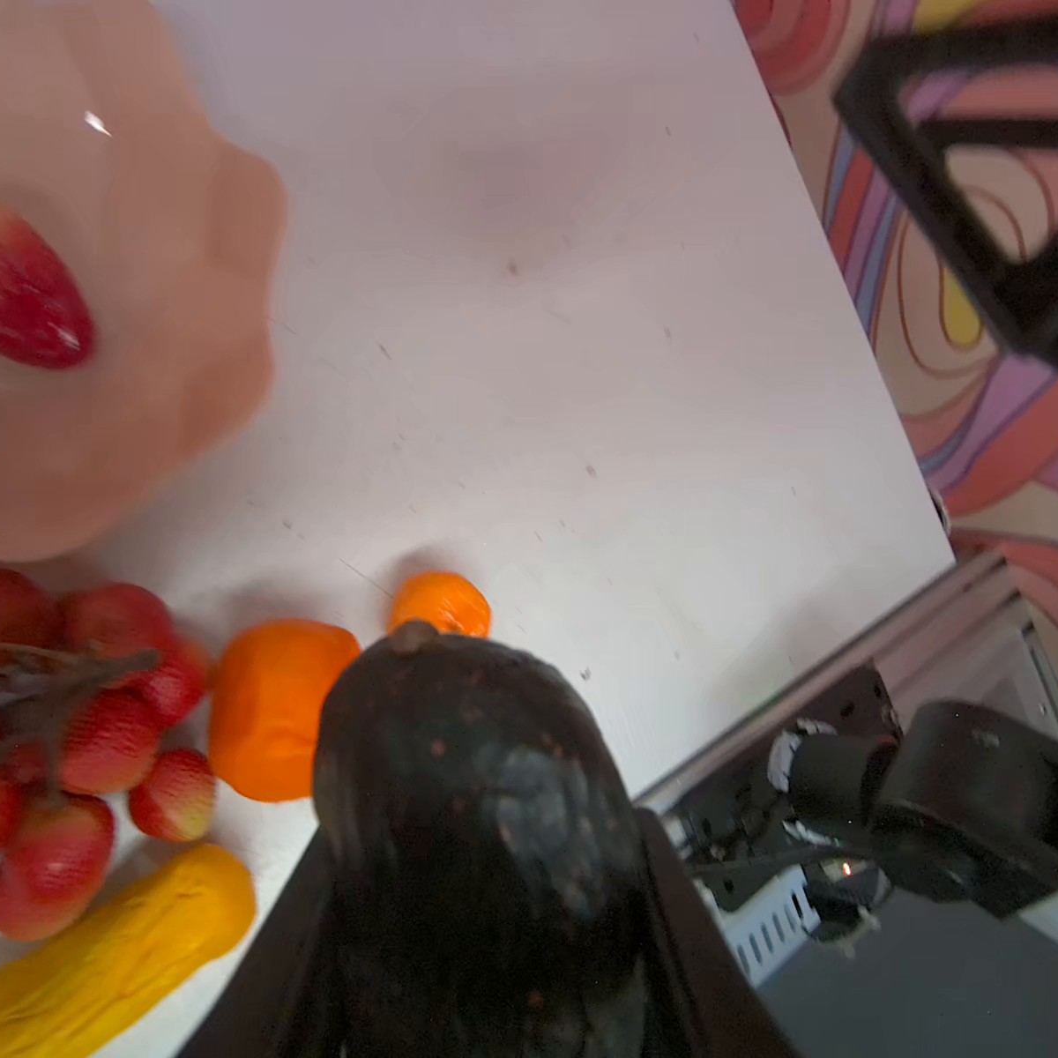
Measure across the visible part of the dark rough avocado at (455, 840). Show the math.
Physical size: about 3.8 cm
Endpoints: (326, 840), (639, 840)
Apparent size = 639 - 326 = 313 px
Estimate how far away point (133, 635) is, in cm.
22.7
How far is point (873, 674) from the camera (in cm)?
44.8
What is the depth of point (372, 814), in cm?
6.9
